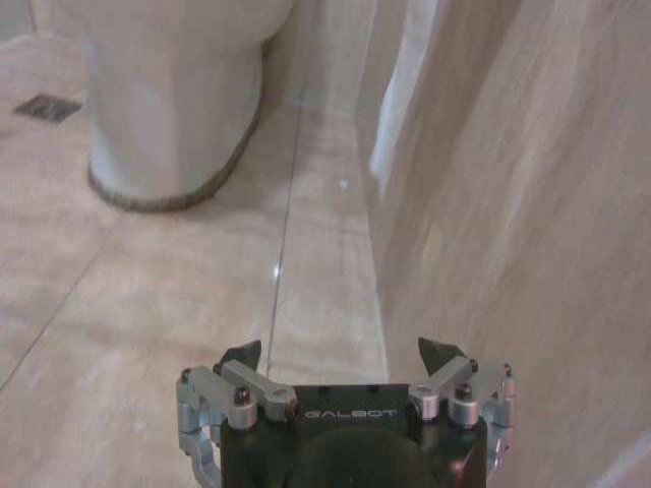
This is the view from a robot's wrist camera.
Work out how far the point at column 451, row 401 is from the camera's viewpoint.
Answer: About 0.141 meters
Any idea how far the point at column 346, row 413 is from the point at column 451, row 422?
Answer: About 0.044 meters
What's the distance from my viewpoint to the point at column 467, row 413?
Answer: About 0.135 meters
